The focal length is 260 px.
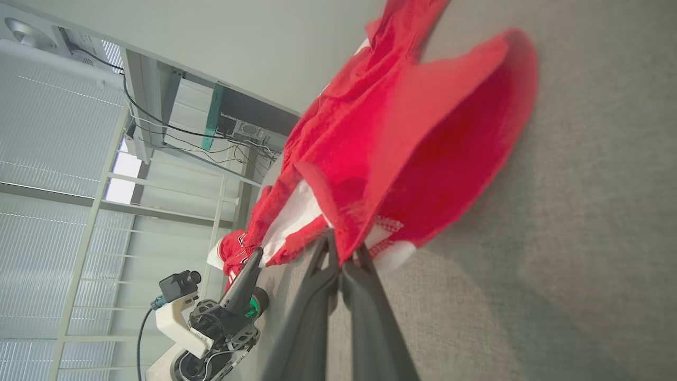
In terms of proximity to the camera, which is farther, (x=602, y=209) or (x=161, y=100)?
(x=161, y=100)

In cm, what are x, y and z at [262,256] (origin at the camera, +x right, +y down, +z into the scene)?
(-9.4, 8.4, 32.0)

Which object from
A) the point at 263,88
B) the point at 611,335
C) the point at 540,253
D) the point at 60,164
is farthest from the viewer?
the point at 60,164

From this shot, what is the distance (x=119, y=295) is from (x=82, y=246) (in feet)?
1.180

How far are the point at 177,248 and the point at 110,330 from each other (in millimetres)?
573

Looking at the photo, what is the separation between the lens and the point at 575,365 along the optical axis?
0.095 metres

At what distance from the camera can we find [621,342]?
0.086 m

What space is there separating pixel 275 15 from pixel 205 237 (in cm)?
165.8

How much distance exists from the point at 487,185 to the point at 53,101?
2.331 m

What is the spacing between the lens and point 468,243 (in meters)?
0.143

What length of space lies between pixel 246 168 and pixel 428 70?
66.49 inches

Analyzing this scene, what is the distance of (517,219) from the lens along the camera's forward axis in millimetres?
126

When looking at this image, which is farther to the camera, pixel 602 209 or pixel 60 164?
pixel 60 164

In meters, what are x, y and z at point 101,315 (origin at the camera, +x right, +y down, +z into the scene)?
(-1.390, 0.741, 1.465)

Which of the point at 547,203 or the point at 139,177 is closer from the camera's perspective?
the point at 547,203

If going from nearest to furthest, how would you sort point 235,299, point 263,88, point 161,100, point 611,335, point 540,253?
point 611,335 → point 540,253 → point 235,299 → point 263,88 → point 161,100

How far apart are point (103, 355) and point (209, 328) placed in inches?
73.44

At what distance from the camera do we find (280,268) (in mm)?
377

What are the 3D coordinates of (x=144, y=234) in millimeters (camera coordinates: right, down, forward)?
(-1235, 291, 1631)

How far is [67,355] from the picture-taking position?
1.358m

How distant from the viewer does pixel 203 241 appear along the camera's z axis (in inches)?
70.36

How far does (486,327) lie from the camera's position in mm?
125

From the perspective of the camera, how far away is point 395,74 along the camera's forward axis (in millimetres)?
228
